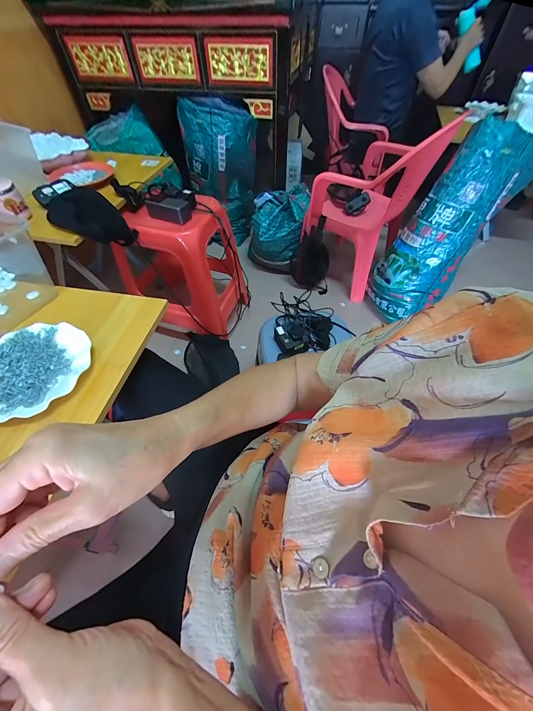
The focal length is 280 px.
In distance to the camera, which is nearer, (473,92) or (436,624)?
(436,624)

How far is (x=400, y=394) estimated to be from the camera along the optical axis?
0.23 metres

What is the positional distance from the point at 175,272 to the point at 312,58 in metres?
1.23

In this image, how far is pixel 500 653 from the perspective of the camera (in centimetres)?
12.7

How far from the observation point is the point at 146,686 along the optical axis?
0.486 feet

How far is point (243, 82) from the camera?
973 mm

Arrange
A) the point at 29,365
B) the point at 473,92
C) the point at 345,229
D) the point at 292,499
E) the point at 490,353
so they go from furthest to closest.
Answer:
the point at 473,92
the point at 345,229
the point at 29,365
the point at 292,499
the point at 490,353

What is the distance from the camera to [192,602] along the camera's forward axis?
11.75 inches

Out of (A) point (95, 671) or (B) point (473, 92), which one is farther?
(B) point (473, 92)

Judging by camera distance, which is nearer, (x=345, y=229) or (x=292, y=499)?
(x=292, y=499)

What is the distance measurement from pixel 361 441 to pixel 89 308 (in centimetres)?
58.5

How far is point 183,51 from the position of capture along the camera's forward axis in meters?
0.93

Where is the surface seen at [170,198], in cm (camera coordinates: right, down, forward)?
(-27.9, -45.7, 80.2)

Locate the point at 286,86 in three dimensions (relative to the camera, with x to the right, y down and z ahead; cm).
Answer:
(7.1, -94.2, 96.8)

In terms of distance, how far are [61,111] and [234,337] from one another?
1093 millimetres

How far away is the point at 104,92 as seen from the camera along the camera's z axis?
1.06 meters

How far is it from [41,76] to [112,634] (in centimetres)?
158.6

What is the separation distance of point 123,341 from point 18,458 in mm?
374

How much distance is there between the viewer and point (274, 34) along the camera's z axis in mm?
863

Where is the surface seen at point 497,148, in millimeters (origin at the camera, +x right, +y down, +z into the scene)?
(586, -525, 700)

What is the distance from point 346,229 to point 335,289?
0.29 meters

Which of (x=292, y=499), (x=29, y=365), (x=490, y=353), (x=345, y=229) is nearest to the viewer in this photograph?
(x=490, y=353)

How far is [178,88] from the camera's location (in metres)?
1.02
